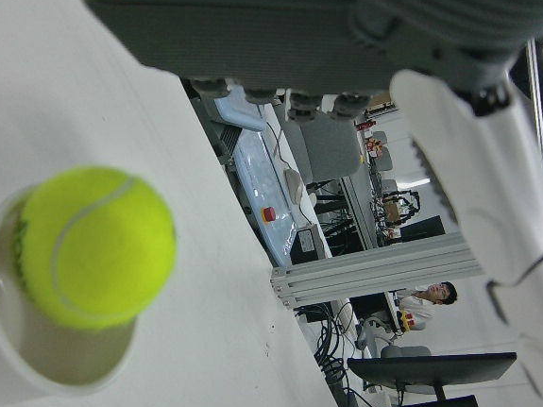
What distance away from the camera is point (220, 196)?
1.917 ft

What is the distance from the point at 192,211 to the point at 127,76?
6.35 inches

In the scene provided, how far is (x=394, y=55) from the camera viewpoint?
0.079 meters

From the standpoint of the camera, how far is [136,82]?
1.491ft

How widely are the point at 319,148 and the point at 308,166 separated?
0.106 m

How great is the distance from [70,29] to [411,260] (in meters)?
0.501

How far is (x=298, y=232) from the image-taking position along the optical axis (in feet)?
3.592

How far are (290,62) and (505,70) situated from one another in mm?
39

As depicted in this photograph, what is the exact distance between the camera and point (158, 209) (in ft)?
0.585

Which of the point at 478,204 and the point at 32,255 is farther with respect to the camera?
the point at 32,255

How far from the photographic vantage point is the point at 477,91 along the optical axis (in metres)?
0.076

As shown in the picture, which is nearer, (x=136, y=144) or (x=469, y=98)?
(x=469, y=98)

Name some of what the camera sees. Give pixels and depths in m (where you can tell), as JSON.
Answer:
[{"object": "ball", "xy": [92, 245], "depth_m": 0.158}, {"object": "cup", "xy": [54, 373]}]

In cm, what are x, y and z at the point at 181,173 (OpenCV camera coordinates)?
(-10.4, -3.5, 50.1)

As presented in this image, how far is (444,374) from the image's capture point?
94.8cm

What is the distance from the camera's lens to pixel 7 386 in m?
0.185

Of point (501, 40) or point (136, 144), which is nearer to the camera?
point (501, 40)

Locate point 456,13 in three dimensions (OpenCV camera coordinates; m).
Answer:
(0.027, -0.028, 0.064)
